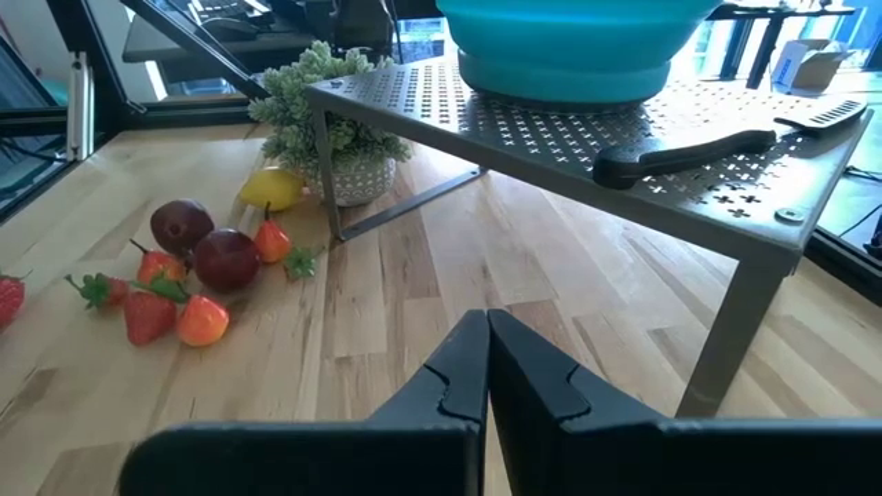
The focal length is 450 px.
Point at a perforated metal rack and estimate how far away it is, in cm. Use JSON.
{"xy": [739, 205], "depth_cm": 17.6}
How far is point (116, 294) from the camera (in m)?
0.326
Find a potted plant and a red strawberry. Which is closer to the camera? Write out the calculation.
Potted plant: at (368, 149), depth ≈ 39.8 cm
Red strawberry: at (148, 309), depth ≈ 29.5 cm
Depths: 29.5 < 39.8
Closer: red strawberry
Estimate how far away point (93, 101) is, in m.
0.595
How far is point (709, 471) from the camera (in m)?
0.035
